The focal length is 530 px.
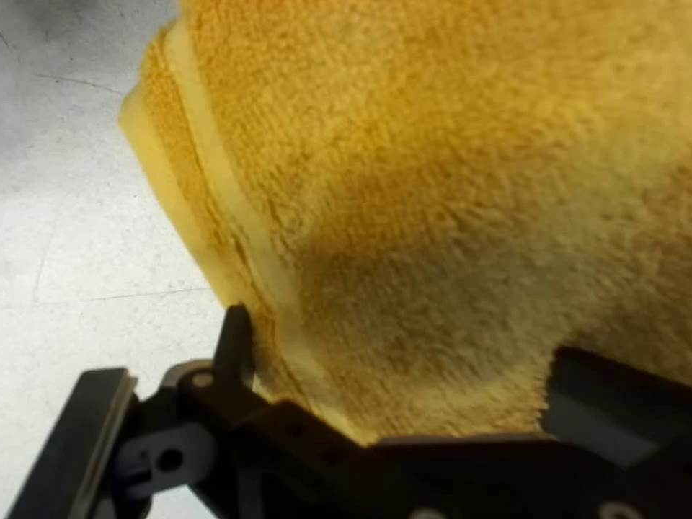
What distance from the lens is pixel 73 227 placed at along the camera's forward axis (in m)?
0.918

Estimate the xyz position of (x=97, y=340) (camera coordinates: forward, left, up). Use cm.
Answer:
(97.1, 46.9, -15.3)

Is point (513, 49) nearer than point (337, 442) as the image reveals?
No

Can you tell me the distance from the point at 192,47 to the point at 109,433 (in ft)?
0.294

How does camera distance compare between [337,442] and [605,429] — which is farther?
[605,429]

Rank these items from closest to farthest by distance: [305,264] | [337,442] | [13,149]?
1. [337,442]
2. [305,264]
3. [13,149]

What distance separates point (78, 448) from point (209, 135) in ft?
0.256

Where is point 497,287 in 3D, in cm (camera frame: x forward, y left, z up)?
(12.4, -3.5, -0.7)

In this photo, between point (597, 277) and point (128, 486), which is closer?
point (128, 486)

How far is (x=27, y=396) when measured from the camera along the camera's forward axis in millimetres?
1041

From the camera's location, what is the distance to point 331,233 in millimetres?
130

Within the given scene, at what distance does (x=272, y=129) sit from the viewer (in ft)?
0.418

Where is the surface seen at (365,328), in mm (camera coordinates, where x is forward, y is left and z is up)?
(133, -5, -17)

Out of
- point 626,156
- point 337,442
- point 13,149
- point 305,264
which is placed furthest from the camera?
point 13,149

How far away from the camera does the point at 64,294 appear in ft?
3.152

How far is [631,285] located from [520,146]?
3.9cm

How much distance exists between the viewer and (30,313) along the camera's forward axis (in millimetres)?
987

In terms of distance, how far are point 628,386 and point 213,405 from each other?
0.276 feet

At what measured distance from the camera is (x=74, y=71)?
0.841 metres

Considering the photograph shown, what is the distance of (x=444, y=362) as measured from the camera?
5.10 inches

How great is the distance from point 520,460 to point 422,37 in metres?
0.088

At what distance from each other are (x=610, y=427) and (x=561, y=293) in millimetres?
29

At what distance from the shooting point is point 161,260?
901 millimetres
